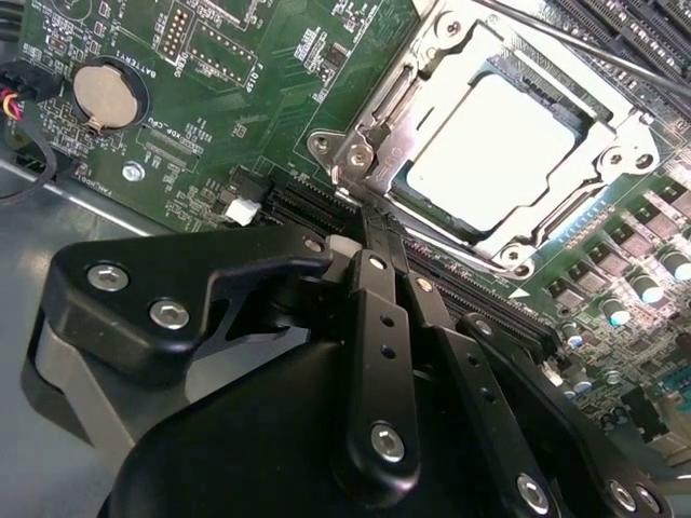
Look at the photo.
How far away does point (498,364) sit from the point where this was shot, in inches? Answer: 4.2 in
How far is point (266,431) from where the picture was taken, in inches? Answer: 2.5 in
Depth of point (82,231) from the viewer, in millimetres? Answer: 149 mm
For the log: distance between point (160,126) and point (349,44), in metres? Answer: 0.069 m
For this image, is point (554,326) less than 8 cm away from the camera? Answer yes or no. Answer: no
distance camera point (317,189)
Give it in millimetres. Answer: 157 mm
